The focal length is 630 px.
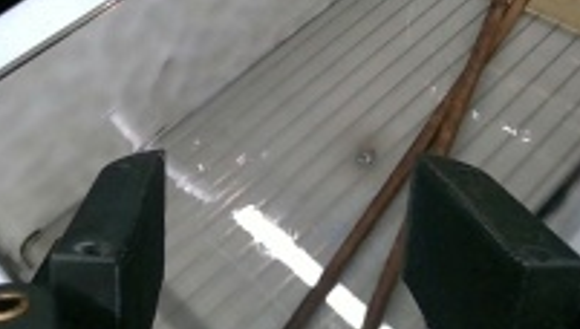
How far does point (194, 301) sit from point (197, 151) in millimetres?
68

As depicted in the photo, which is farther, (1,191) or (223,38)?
(223,38)

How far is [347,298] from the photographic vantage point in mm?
223

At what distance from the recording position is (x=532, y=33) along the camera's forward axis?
291 mm

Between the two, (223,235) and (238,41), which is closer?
(223,235)

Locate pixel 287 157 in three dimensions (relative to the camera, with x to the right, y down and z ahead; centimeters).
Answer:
(-0.2, -0.3, 26.0)

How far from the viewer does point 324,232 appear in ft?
0.78

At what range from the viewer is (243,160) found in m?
0.26

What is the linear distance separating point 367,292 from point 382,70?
4.19 inches

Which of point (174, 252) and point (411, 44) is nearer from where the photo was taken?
point (174, 252)

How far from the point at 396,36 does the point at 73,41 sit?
0.15 m

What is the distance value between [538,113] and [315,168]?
0.09m

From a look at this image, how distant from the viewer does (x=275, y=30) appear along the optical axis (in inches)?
11.43

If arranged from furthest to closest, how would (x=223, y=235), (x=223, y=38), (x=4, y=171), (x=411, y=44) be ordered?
(x=411, y=44)
(x=223, y=38)
(x=223, y=235)
(x=4, y=171)

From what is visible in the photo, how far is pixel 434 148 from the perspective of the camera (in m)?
0.26

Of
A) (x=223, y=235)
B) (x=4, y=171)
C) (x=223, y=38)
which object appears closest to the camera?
(x=4, y=171)

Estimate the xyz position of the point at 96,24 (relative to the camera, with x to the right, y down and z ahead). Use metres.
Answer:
(-0.069, -0.050, 0.217)

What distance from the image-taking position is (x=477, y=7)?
30.4cm

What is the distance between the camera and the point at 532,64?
0.28m

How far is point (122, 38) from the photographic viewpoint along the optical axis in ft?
0.75

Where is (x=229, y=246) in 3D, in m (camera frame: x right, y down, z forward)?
(-0.024, 0.031, 0.239)

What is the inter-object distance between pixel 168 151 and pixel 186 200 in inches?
1.06

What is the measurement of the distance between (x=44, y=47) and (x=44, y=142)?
40 millimetres
